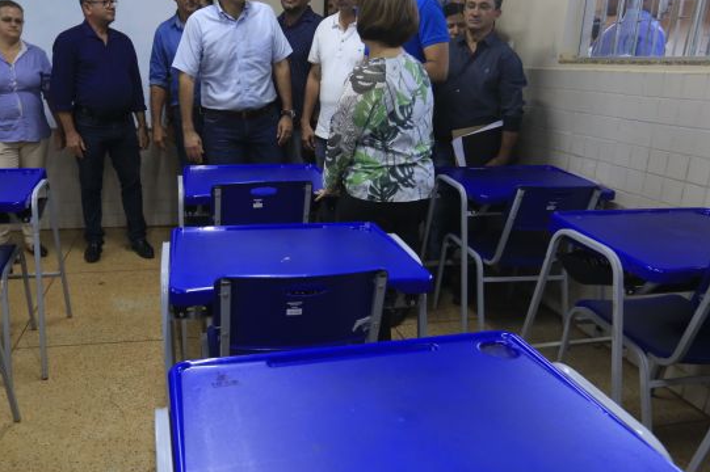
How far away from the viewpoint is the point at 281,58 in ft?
10.8

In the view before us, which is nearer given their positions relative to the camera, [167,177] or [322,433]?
[322,433]

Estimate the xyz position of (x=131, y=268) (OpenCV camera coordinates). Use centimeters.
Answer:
(-144, 21, 363)

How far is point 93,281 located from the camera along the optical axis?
3.39 meters

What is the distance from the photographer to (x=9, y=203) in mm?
2067

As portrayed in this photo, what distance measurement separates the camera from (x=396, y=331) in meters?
2.91

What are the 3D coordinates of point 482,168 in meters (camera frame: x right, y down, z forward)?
(0.62, -0.33, 2.96)

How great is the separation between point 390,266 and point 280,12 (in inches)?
133

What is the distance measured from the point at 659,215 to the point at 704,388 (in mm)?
757

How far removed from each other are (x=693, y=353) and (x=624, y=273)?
31 cm

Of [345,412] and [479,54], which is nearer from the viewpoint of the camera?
[345,412]

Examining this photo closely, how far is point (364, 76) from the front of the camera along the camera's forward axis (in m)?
1.91

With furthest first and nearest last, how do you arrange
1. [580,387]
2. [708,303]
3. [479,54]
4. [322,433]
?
[479,54] → [708,303] → [580,387] → [322,433]

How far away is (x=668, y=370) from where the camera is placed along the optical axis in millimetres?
2649

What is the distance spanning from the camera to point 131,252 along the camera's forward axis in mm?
3910

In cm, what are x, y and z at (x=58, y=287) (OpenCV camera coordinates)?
(-173, 30, 324)

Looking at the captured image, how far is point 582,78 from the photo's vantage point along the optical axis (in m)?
3.04

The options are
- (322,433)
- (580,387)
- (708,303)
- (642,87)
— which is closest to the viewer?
(322,433)

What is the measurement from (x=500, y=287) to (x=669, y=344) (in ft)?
5.52

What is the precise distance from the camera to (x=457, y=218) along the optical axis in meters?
3.00

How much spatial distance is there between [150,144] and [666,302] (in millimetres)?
3520

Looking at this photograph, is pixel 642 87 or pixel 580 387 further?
pixel 642 87

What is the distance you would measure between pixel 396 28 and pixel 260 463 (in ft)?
4.94
